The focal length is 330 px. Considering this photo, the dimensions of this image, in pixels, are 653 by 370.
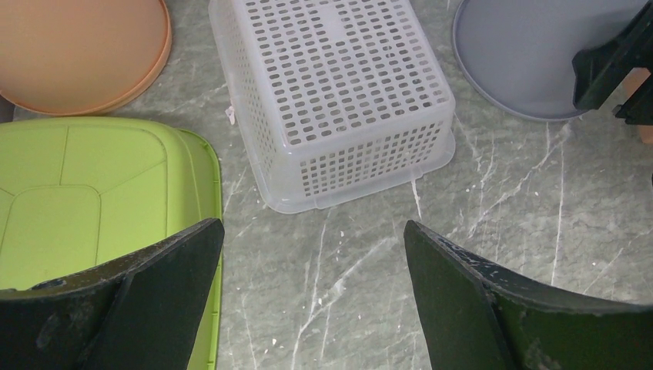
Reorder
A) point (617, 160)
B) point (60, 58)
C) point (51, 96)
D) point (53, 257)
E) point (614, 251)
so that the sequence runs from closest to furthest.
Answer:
point (53, 257) < point (60, 58) < point (51, 96) < point (614, 251) < point (617, 160)

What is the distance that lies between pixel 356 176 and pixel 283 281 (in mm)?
151

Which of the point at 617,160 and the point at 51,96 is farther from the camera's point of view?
the point at 617,160

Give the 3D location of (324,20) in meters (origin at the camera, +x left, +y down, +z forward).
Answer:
(0.001, -0.184, 0.365)

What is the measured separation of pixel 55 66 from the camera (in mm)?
351

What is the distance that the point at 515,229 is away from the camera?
0.420 meters

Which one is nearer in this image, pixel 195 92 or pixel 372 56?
pixel 372 56

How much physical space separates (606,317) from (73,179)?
0.406 meters

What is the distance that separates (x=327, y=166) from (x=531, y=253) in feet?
0.927

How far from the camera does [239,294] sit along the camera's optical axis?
1.260ft

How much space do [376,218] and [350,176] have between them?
6.6 centimetres

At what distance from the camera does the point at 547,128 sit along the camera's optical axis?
1.504 feet

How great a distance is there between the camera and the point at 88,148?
0.337 metres

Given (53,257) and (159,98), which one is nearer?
(53,257)

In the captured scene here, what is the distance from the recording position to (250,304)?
382mm

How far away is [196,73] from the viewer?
1.487 feet

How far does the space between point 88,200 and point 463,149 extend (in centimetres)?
43.9

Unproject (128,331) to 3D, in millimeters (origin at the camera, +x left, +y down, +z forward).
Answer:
(49, 36, 81)

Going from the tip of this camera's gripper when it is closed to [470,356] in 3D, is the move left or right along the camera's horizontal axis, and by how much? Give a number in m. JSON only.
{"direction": "right", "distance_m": 0.043}

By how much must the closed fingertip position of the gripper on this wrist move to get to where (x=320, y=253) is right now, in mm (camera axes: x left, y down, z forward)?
(0, 63, 251)

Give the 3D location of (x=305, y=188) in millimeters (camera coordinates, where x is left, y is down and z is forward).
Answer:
(23, 2, 383)

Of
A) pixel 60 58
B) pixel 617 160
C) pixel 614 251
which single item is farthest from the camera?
pixel 617 160

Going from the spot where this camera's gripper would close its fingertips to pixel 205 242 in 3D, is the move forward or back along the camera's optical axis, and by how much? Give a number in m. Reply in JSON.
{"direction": "back", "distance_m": 0.018}

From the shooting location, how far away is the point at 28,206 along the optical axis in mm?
319

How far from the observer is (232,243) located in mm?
398

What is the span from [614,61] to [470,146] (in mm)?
184

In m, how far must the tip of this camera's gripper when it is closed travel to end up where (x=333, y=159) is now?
0.204
